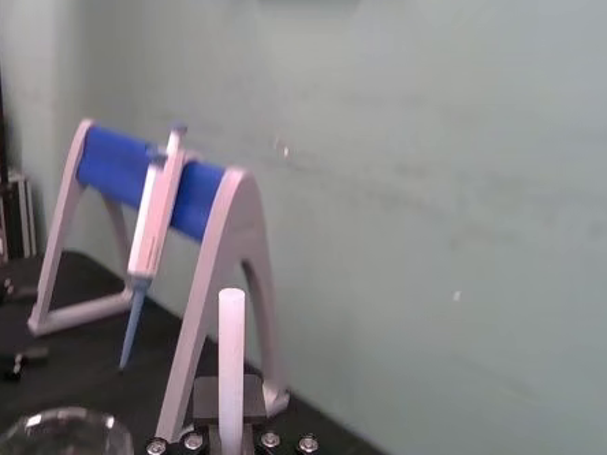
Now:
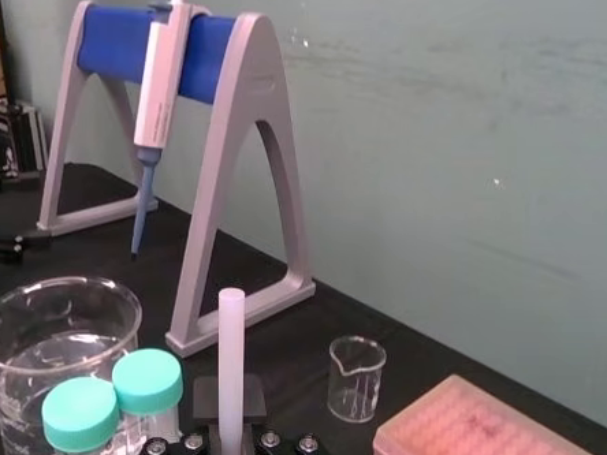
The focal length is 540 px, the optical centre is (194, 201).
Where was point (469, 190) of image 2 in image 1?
[432, 300]
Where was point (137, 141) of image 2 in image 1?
[131, 267]
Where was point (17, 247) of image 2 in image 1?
[16, 368]
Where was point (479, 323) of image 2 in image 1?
[442, 424]
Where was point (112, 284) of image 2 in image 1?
[109, 421]
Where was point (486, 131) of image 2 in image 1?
[446, 249]
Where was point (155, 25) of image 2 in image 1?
[151, 171]
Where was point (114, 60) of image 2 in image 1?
[112, 182]
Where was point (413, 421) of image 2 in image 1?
out of view
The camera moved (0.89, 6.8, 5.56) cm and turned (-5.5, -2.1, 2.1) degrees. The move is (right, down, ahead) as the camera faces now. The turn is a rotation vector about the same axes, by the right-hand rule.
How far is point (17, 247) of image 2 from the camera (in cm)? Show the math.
In image 1: (16, 368)
Lens distortion: small
Corrected for the turn = (16, 368) rotated by (5.5, 2.1, -2.1) degrees = (47, 317)
Disparity in y = 317 - 247 = 70 px
Pixels from centre = 317 - 201 = 116 px
Depth = (focal length · move down - pixels from centre · move ahead) / disparity = (540 · 6.8 - 116 · 5.56) / 70 = (3672 - 644.96) / 70 = 3027.04 / 70 = 43.2 cm
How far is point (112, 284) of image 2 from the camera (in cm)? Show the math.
In image 1: (109, 421)
Lens distortion: small
Corrected for the turn = (109, 421) rotated by (5.5, 2.1, -2.1) degrees = (139, 364)
Disparity in y = 364 - 284 = 80 px
Pixels from centre = 364 - 201 = 163 px
Depth = (focal length · move down - pixels from centre · move ahead) / disparity = (540 · 6.8 - 163 · 5.56) / 80 = (3672 - 906.28) / 80 = 2765.72 / 80 = 34.6 cm
